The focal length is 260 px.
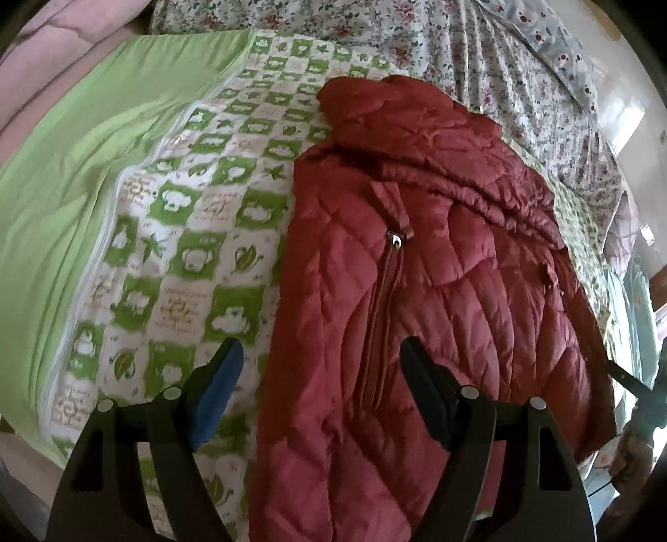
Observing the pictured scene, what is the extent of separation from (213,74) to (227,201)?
30.2 cm

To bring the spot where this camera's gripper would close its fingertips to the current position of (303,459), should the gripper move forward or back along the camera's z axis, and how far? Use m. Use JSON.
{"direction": "back", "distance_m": 0.032}

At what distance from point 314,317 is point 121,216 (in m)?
0.173

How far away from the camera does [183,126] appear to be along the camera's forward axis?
0.229 m

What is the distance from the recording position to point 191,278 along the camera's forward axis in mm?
170

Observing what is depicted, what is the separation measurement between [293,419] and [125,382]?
120 millimetres

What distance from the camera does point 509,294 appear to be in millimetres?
213

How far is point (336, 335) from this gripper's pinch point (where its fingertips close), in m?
0.014

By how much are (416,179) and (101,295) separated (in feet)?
0.952

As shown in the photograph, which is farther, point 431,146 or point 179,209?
point 431,146

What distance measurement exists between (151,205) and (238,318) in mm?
123

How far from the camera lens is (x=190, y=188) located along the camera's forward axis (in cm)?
20.0

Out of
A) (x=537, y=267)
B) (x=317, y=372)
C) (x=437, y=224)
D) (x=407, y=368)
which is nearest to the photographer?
(x=407, y=368)

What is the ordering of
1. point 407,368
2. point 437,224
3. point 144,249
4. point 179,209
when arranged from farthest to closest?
1. point 437,224
2. point 179,209
3. point 144,249
4. point 407,368

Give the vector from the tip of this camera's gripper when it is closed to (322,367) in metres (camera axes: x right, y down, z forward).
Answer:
(0.000, 0.013, -0.004)

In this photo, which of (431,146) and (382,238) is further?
(431,146)

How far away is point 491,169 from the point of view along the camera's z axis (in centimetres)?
24.8

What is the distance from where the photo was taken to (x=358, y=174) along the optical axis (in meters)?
0.219

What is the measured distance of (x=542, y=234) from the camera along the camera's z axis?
0.907ft

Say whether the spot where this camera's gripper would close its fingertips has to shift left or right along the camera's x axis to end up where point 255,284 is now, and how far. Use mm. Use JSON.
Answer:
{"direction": "left", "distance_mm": 48}

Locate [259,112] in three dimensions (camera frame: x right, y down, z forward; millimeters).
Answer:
(-83, -209, 281)

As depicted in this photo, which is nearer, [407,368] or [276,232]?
[407,368]

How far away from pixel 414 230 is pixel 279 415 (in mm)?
175

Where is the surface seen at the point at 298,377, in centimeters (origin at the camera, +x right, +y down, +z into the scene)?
(-1.2, 5.2, 12.0)

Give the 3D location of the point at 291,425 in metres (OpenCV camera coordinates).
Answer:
(-0.015, 0.071, 0.105)

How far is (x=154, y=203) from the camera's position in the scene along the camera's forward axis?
178mm

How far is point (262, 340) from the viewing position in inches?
6.54
